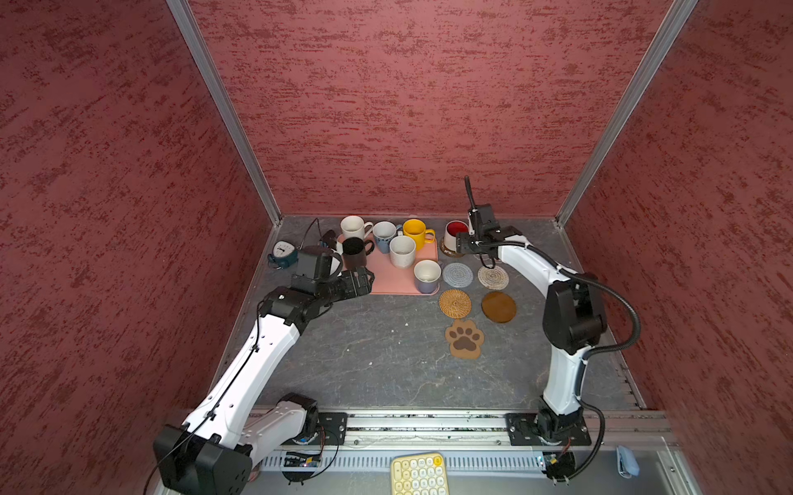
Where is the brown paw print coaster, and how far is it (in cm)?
(465, 340), 90.8 cm
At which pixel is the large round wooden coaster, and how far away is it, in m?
(498, 307), 0.989 m
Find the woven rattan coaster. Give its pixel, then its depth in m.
(454, 303), 0.986 m
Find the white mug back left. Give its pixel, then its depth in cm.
(352, 225), 110.6 cm
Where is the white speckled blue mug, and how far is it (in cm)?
(383, 230), 108.1 cm
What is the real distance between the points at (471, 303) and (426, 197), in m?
0.454
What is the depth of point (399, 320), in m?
0.958
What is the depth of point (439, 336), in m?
0.922
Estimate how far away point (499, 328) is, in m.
0.937
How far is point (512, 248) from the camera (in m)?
0.662
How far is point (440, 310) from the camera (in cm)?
97.2
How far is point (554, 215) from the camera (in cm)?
127.7
